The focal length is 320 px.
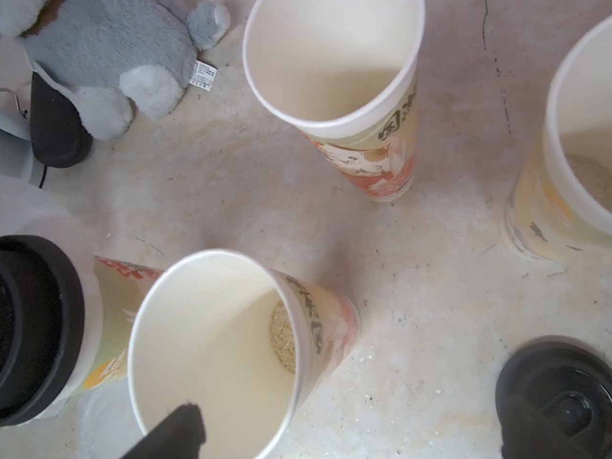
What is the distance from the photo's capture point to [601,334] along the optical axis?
22.1cm

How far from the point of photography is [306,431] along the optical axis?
29.0cm

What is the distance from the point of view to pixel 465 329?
257 mm

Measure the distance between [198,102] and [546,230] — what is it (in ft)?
1.252

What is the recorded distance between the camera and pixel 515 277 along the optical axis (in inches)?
9.85

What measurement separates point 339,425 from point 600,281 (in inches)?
9.63

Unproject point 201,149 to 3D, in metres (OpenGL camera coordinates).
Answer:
(-0.115, 0.084, -0.394)

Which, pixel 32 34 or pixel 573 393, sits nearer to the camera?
pixel 573 393

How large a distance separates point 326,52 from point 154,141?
0.946ft

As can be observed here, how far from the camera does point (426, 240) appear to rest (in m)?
0.282

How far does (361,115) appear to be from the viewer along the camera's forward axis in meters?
0.144

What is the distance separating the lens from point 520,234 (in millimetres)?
206

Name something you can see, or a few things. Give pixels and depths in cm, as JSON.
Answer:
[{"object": "open cup", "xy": [213, 356], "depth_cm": 20.0}]

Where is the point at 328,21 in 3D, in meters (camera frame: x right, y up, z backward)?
(0.015, 0.111, -0.191)

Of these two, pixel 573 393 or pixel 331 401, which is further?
pixel 331 401

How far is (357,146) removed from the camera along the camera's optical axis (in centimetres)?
17.5

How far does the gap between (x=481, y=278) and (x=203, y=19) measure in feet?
1.236

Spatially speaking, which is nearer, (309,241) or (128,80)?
(309,241)
